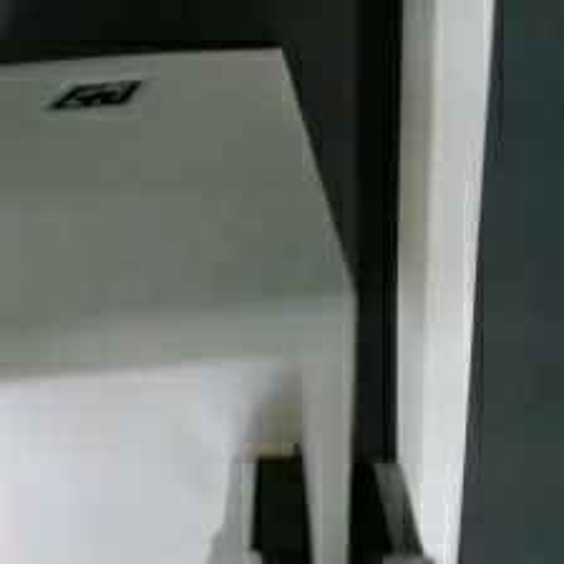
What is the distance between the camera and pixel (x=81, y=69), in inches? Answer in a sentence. The distance from the camera to pixel (x=81, y=69) is 5.9 inches.
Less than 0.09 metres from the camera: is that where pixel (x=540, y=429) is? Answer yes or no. No.
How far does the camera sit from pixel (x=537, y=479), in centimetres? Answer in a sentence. Along the camera's viewing axis, pixel (x=537, y=479) is 23.1 centimetres out.
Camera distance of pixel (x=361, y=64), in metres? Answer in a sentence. Looking through the camera, pixel (x=361, y=64) is about 0.165 metres away.
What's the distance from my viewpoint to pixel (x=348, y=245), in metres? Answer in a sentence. The range from the camera to pixel (x=348, y=245) is 0.183 metres.
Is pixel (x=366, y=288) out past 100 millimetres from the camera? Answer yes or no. Yes.
